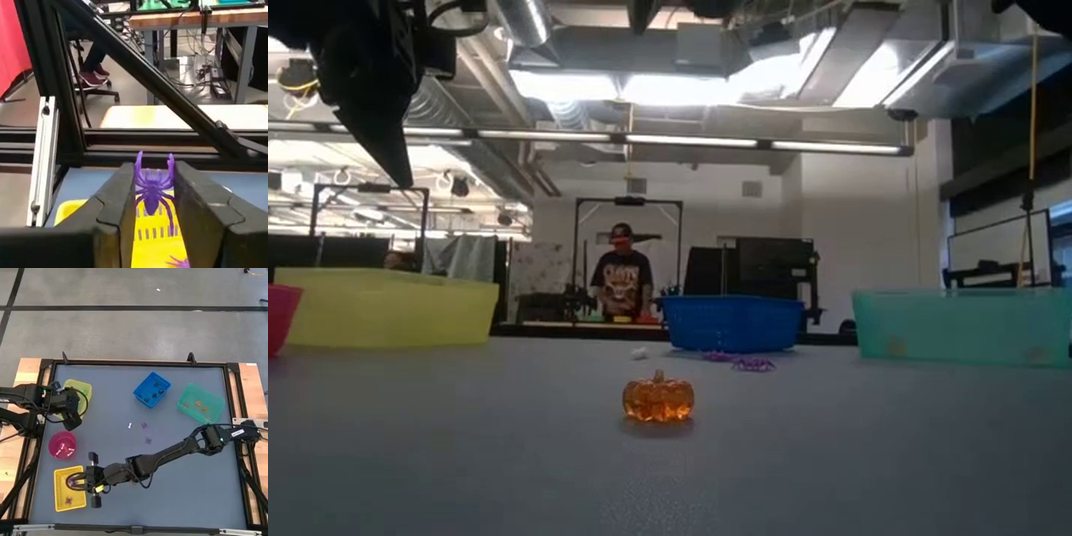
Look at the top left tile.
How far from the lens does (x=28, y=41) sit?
0.905 ft

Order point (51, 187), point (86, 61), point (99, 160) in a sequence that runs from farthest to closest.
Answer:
point (86, 61) > point (99, 160) > point (51, 187)

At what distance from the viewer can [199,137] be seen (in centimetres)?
36.8

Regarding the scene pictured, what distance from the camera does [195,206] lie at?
78 mm

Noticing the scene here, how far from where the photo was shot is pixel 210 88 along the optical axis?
2.012 m

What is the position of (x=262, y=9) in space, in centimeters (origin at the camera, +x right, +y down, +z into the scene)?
(67.6, -66.0, 137.5)

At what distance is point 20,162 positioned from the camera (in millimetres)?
379

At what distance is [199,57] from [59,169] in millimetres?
2491

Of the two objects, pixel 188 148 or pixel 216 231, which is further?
pixel 188 148

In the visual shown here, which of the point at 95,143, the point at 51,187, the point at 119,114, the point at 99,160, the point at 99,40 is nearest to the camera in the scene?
the point at 99,40

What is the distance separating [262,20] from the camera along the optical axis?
1.346 m

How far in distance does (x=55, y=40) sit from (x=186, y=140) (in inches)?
8.53

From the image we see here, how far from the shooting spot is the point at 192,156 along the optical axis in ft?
1.126

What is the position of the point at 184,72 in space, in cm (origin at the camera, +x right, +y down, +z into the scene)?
(46.0, -55.6, 237.0)

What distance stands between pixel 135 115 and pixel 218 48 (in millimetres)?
2068

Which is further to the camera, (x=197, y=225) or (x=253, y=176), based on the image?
(x=253, y=176)

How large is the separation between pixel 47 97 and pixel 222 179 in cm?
23.9

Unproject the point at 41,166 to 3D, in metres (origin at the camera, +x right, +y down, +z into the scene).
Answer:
(-0.108, 0.038, 0.301)

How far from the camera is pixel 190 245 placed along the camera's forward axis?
8.5cm

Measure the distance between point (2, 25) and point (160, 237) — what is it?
301.3 cm

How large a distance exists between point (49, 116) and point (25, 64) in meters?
3.154

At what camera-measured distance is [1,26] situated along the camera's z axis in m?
2.598

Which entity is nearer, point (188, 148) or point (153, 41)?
point (188, 148)
